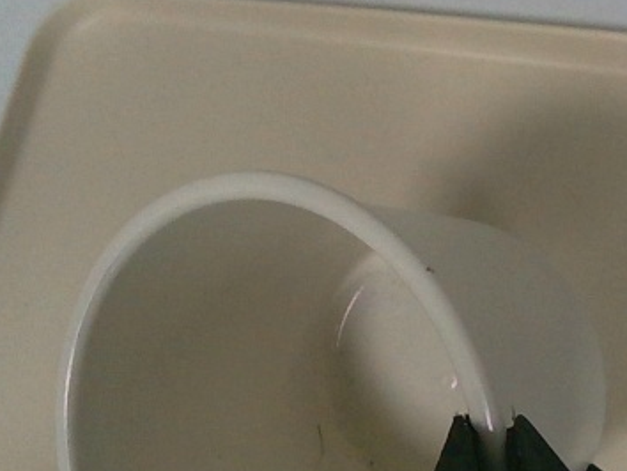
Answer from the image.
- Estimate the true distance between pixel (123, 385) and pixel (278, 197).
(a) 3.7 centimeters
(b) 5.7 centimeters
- (b) 5.7 centimeters
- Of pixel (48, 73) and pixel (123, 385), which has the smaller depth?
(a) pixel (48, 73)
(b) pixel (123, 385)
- (b) pixel (123, 385)
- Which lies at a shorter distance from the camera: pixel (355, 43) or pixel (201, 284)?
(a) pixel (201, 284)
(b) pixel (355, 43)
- (a) pixel (201, 284)
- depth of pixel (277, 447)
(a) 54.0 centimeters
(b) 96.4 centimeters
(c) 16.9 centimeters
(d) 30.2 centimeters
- (c) 16.9 centimeters
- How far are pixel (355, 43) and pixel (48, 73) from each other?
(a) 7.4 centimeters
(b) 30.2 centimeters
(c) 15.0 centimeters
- (c) 15.0 centimeters
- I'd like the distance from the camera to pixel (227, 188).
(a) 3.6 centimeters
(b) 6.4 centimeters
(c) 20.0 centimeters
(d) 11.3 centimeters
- (d) 11.3 centimeters
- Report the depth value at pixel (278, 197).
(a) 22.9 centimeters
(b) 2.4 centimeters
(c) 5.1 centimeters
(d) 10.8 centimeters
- (d) 10.8 centimeters
